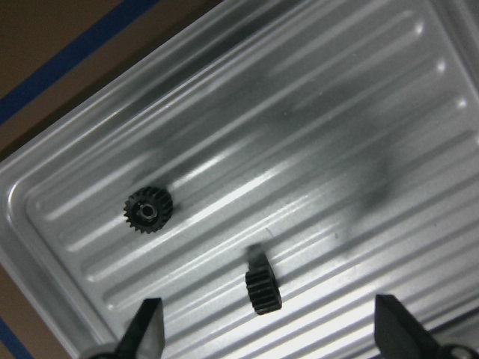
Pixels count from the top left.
[request] Determine how far the end effector tips are from the small black toothed gear at (148, 207).
(a) 11.7 cm (b) 2.7 cm (c) 4.4 cm (d) 7.1 cm
[reply] d
[request] How far should you strafe to line up with the ribbed metal tray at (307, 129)?
[reply] 1.9 cm to the right
[request] Work out how far the ribbed metal tray is from the camera's viewpoint.
(a) 28.6 cm (b) 16.1 cm (c) 9.1 cm
[reply] b
